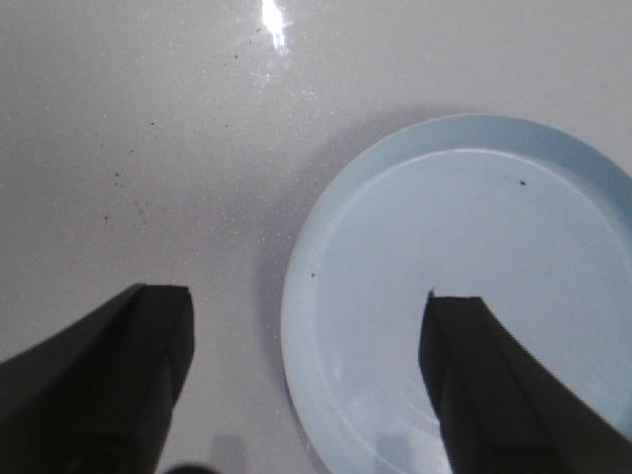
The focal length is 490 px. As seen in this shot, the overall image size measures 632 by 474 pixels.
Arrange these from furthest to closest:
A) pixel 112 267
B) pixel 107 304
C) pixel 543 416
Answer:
1. pixel 112 267
2. pixel 107 304
3. pixel 543 416

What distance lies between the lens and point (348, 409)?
23.3cm

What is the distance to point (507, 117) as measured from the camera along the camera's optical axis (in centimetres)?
24.6

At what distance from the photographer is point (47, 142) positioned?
0.772 ft

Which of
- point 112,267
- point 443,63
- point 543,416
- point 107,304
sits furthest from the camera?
point 443,63

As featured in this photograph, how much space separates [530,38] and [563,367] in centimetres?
16.6

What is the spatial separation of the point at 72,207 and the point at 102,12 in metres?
0.10

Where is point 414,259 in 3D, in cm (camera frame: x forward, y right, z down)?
(24.1, 4.8, 1.1)

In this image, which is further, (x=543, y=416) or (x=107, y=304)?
(x=107, y=304)

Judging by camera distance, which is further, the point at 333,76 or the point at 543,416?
the point at 333,76

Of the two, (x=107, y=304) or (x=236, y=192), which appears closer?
(x=107, y=304)

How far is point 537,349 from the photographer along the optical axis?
24.1 centimetres

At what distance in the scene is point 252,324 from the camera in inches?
9.19

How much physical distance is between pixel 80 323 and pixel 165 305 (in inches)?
0.65

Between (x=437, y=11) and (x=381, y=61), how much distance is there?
1.62 inches

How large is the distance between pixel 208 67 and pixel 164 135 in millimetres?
41

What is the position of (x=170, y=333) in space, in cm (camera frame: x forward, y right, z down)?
(9.3, -2.7, 1.8)

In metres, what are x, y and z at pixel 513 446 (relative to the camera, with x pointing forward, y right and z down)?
(0.070, 0.027, 0.029)

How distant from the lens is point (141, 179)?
236 millimetres

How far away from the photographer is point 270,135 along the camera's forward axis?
0.795ft

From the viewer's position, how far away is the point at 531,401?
0.08 m

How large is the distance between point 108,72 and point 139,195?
0.06 meters

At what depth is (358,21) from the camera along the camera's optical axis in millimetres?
251
